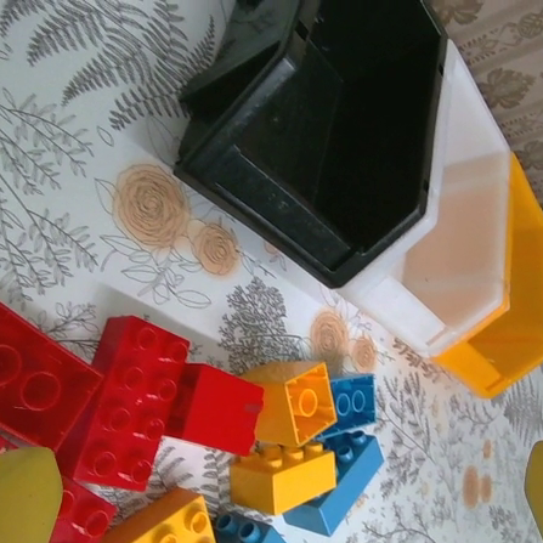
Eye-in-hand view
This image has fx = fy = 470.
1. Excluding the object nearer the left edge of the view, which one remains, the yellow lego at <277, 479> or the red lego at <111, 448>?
The yellow lego.
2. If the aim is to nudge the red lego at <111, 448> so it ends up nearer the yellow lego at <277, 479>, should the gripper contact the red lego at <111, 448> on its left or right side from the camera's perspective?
Left.
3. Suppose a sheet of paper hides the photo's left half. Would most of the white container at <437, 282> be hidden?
No.
